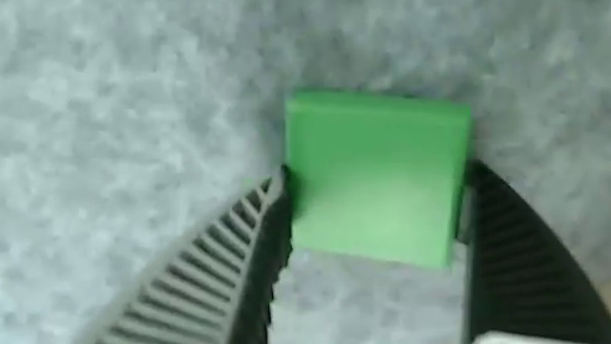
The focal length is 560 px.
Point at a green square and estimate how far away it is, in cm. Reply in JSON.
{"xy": [374, 162], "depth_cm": 11.1}
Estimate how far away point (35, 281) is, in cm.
13.1
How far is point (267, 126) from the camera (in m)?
0.116
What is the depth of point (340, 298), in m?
0.137
